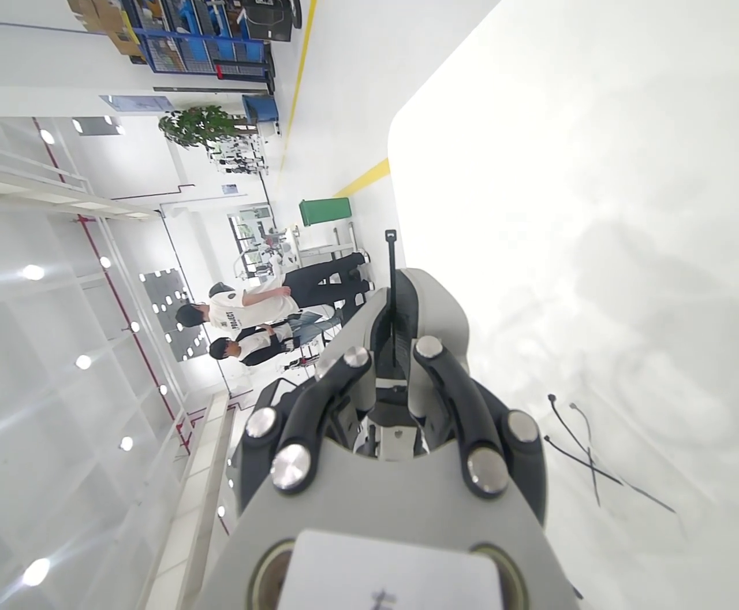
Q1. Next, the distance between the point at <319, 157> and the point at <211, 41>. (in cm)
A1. About 229.3 cm.

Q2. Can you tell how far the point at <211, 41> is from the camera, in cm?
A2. About 340.3 cm.

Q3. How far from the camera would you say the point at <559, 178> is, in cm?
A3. About 19.8 cm.

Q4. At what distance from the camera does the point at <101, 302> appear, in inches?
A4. About 175.1 in.

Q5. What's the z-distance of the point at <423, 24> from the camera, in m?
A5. About 1.189 m.

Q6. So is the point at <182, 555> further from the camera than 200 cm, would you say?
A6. Yep.

